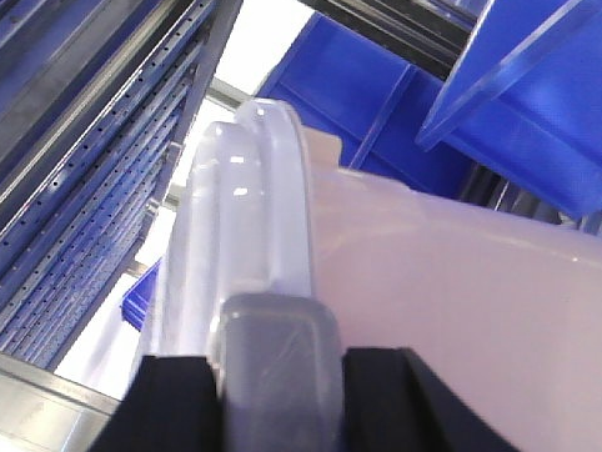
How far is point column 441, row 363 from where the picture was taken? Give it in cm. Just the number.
14.5
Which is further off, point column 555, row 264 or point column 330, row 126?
point column 330, row 126
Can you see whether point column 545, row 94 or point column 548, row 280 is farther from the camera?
point column 545, row 94
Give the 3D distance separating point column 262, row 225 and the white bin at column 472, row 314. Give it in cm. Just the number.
6.4
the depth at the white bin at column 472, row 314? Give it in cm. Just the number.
15.3
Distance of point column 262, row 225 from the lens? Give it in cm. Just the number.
11.7
